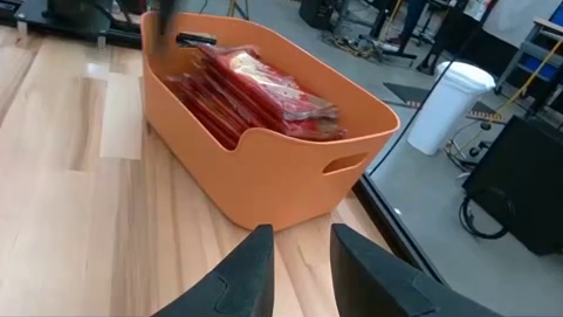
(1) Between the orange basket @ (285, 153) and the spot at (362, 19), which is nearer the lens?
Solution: the orange basket @ (285, 153)
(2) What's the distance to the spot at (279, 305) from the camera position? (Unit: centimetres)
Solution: 30.5cm
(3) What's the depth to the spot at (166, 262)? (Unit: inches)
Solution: 11.9in
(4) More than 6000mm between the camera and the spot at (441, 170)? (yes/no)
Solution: no
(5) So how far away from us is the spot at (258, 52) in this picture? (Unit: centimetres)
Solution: 51.0cm
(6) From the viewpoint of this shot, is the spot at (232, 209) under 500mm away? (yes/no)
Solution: yes
